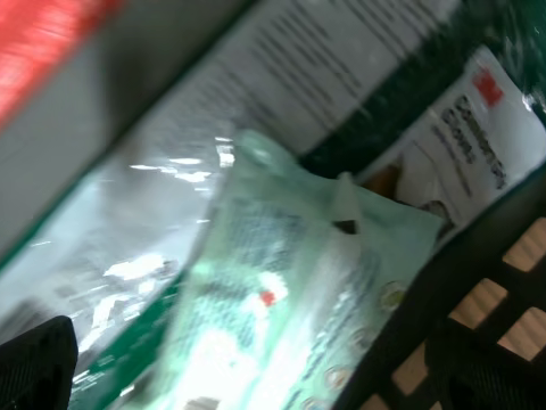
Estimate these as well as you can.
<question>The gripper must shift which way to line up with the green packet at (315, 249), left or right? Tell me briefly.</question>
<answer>Aligning the TCP with the green packet at (315, 249) requires a shift to the right.</answer>
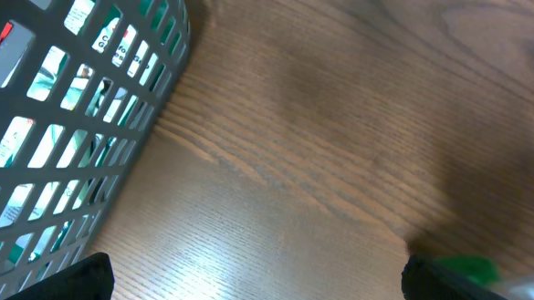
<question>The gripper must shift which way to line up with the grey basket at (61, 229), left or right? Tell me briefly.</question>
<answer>Aligning the TCP with the grey basket at (61, 229) requires a shift to the left.</answer>
